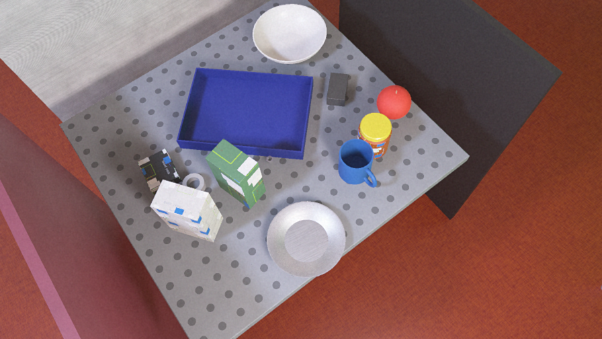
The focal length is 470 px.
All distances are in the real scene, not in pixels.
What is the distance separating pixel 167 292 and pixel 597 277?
1582mm

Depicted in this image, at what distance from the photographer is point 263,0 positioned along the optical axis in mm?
1522

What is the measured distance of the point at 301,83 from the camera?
1211 mm

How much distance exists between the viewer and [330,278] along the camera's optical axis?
178.4 cm

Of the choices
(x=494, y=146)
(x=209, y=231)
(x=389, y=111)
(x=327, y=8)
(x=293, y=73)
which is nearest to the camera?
(x=209, y=231)

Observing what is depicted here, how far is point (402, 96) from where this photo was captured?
43.49 inches

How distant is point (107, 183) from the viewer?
112.4 cm

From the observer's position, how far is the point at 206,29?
4.785ft

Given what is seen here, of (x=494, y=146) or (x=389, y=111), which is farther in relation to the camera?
(x=494, y=146)

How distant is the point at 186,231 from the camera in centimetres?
103.6

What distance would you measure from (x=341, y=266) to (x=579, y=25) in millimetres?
1655

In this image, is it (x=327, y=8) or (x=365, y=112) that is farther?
(x=327, y=8)

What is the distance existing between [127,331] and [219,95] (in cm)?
60.5

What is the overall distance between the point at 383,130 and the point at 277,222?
0.315 metres

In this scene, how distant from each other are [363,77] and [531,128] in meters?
1.152

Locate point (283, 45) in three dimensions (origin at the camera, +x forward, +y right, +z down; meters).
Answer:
(1.275, -0.047, -0.339)

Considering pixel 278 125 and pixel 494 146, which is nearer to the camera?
pixel 278 125

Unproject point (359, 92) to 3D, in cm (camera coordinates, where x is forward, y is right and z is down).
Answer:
(120.4, 15.2, -19.8)

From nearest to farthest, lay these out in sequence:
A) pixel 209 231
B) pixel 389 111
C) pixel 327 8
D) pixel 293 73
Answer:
1. pixel 209 231
2. pixel 389 111
3. pixel 293 73
4. pixel 327 8

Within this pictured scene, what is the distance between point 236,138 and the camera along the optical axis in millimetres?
1159

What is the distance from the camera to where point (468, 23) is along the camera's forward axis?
1137mm

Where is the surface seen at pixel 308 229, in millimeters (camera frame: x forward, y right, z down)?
(1049, 16, 134)

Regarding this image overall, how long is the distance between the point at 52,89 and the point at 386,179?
92.3 cm
